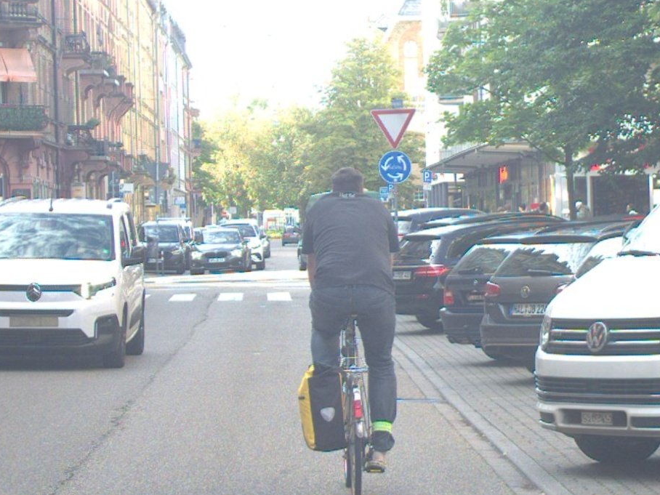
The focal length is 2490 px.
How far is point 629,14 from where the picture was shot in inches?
1695

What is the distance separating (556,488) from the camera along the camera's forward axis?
14.7 m

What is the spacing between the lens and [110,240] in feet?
92.9

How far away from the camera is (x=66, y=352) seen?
86.3 ft

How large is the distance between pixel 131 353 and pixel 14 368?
1246 millimetres

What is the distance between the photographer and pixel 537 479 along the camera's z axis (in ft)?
50.1

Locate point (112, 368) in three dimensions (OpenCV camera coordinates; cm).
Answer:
(-233, 129, 2669)

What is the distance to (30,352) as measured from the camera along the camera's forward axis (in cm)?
2643

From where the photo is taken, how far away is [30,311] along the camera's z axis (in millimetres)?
26311

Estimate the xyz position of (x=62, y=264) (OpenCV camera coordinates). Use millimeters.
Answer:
(-2867, 177, 26706)

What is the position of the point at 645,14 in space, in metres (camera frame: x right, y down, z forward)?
(5.50, -4.02, 43.44)

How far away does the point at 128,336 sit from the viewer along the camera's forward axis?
26.3m

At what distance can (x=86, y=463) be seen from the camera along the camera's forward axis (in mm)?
16221
